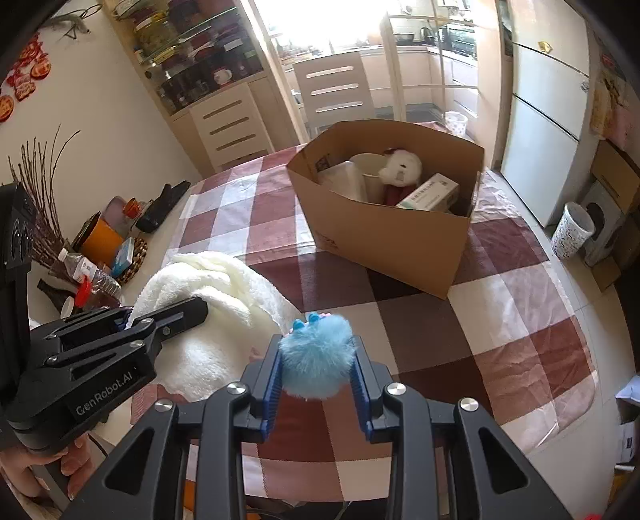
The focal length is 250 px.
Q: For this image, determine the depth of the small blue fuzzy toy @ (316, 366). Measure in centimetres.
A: 9.6 centimetres
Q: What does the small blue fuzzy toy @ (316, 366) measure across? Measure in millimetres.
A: 32 millimetres
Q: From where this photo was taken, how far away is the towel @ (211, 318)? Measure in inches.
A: 6.1 inches
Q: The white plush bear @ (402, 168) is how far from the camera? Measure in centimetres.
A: 29.9 centimetres
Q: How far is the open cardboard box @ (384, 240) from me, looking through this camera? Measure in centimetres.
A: 28.0 centimetres
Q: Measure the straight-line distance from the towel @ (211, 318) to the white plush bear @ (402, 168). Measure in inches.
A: 11.7 inches
